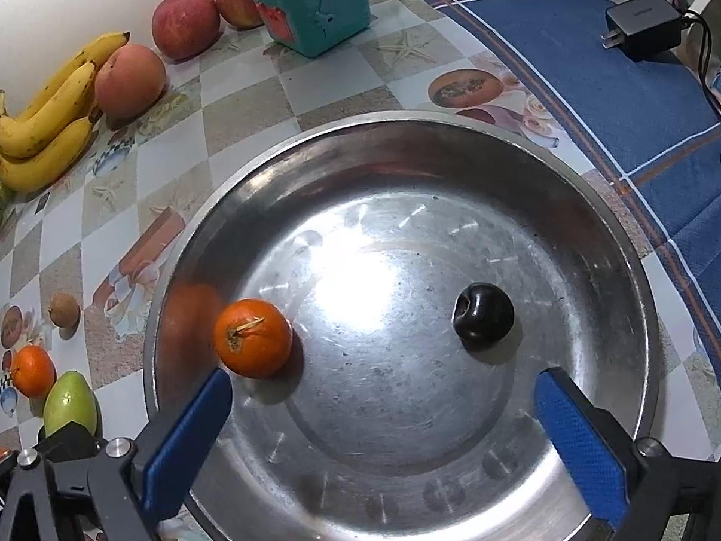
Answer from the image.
Which way, right or left, should the dark plum be shifted to be centred horizontally in the image?
Answer: Left
I need the small orange located at x=252, y=338 at the dark plum. Do I move it left or right in the picture?
Answer: Right
Robot gripper fingers open to 0.042 meters: is the dark plum too wide to fit between them? Reply YES or NO.
Answer: NO
From the camera's view, compared with the steel basin located at x=610, y=238, is the dark plum right or left?
Answer: Left
To bring the steel basin located at x=610, y=238 over to the small orange located at x=252, y=338, does the robot need to move it down or up in the image?
Answer: Down
